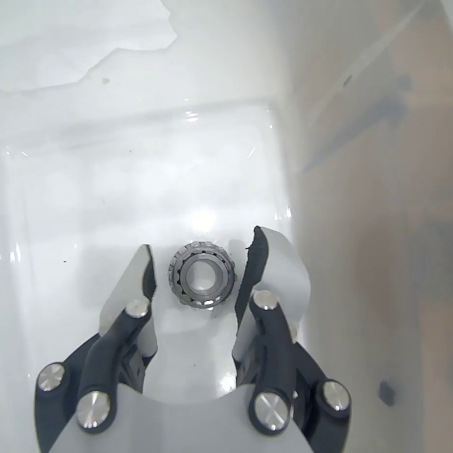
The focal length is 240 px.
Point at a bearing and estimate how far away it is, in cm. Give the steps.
Location: (203, 283)
Opposite edges: (170, 264), (233, 285)
Apparent span = √((233 - 170)² + (285 - 264)²) = 66 px
Physical span ≈ 3.5 cm
Depth = focal length × physical span / apparent span = 240 × 3.5 / 66 = 12.7 cm
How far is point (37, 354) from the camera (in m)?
0.135
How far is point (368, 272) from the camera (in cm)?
9.0
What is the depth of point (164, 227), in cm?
13.7
